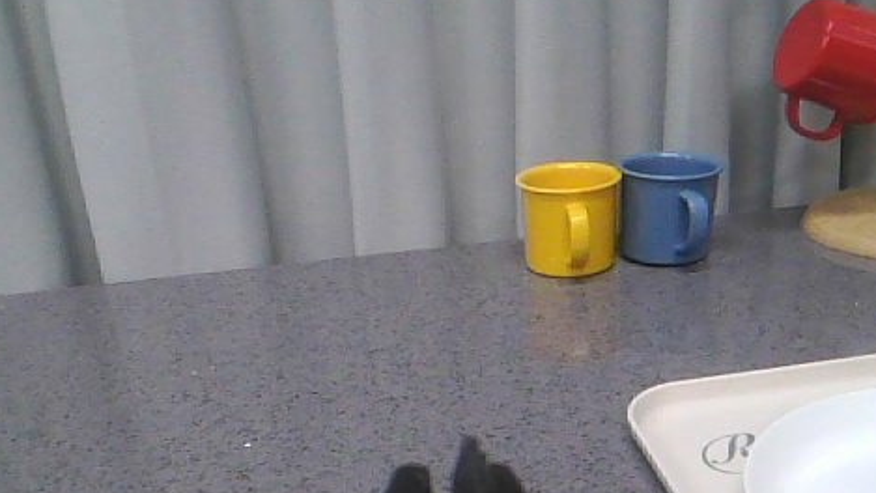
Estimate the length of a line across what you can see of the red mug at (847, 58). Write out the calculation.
True size ≈ 9.1 cm
Edge pixels: (827, 138), (860, 7)
Apparent size = sqrt((860 - 827)^2 + (138 - 7)^2) = 135 px
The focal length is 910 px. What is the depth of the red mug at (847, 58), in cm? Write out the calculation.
Depth = focal length * true size / apparent size = 910 * 9.1 / 135 = 61.3 cm
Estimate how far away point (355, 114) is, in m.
0.706
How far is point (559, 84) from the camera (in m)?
0.719
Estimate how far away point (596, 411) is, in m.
0.492
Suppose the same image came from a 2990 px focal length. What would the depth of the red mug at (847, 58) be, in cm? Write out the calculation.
Depth = focal length * true size / apparent size = 2990 * 9.1 / 135 = 201.5 cm
